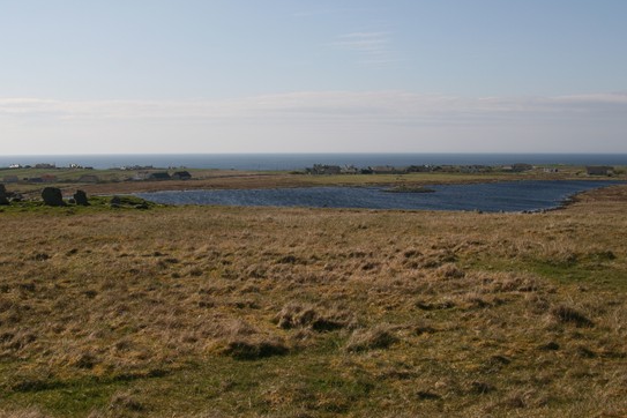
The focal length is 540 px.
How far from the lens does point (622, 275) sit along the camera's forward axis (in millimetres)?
23281

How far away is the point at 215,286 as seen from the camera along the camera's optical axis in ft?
75.4

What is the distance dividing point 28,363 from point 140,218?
3549 centimetres

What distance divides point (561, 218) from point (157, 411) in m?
36.2

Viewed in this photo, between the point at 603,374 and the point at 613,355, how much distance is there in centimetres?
176

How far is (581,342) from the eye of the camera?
15.5 m

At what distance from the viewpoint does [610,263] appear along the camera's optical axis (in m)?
25.2

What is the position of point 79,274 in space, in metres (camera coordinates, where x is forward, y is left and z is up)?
(25.29, 11.23, -3.13)

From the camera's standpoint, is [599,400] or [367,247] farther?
[367,247]

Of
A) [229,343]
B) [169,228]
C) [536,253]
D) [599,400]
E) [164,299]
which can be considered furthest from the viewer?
[169,228]

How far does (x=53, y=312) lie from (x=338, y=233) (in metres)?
22.7

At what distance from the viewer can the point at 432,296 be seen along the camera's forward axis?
2092cm

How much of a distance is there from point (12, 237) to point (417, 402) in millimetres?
34423

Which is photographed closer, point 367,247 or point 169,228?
point 367,247

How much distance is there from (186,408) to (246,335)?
4.79m

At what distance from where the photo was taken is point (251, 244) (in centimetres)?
3411

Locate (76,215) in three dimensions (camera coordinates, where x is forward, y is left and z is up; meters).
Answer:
(52.14, 23.37, -0.65)

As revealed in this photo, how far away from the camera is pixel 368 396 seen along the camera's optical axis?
40.4 feet

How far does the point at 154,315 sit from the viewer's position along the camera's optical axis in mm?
18609

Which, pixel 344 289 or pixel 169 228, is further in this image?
pixel 169 228

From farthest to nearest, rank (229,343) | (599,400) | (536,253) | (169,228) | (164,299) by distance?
(169,228)
(536,253)
(164,299)
(229,343)
(599,400)

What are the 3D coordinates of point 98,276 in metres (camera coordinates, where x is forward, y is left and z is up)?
(24.89, 10.10, -3.18)

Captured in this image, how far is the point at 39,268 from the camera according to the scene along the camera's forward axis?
2631cm
